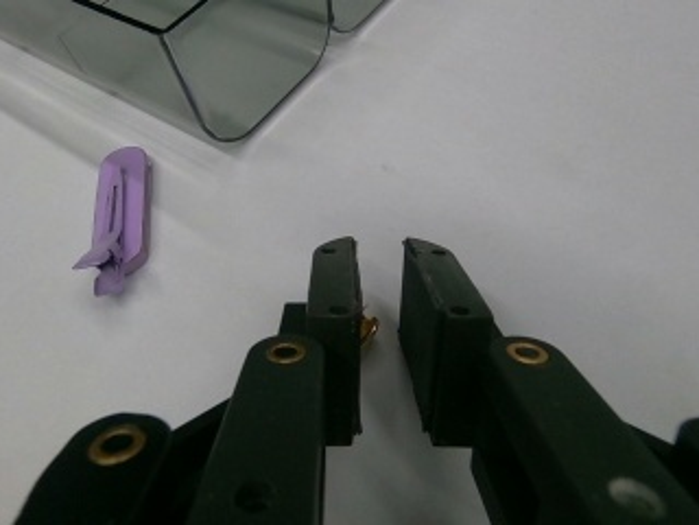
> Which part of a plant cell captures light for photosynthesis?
The chloroplast
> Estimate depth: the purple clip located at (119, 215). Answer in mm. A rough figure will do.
133 millimeters.
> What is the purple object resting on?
It is resting on a plain white surface.
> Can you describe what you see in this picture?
My two dark gripper fingers reach over a white surface, with a purple clip-like object to the left, a clear container at the top and a small gold-coloured item partly hidden behind the left finger.
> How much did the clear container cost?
I can't tell what the container cost from a photo.
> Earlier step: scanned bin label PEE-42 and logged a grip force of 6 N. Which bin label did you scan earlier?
PEE-42
